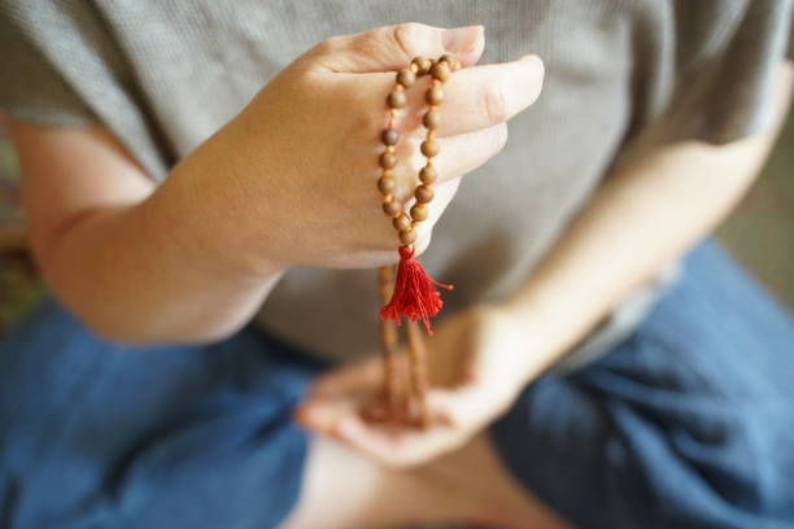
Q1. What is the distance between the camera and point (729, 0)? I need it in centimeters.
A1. ~44.9 centimeters

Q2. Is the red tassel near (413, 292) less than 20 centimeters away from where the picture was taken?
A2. no

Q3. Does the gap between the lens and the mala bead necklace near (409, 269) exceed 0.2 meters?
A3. yes

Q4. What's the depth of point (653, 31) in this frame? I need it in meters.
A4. ~0.472 meters

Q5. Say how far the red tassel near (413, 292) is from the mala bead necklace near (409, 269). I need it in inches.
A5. ~0.5 inches

